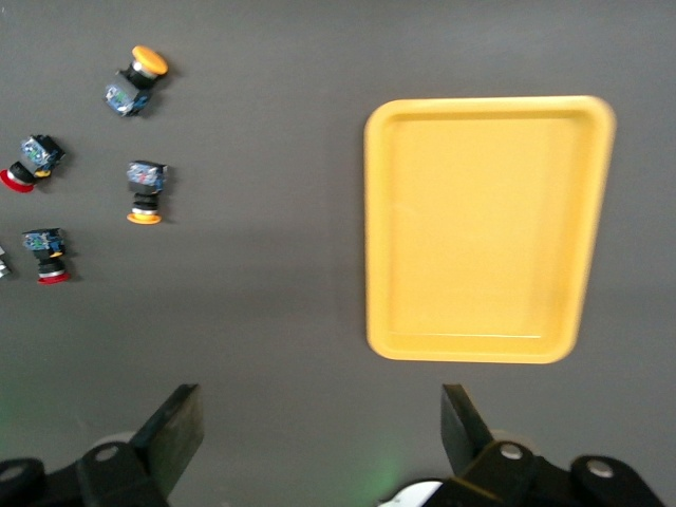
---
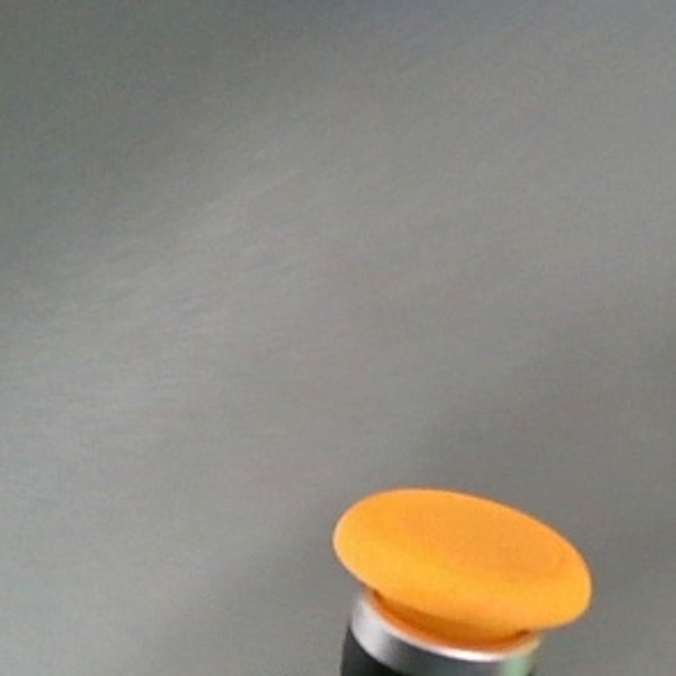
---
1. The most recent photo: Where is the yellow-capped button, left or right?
Right.
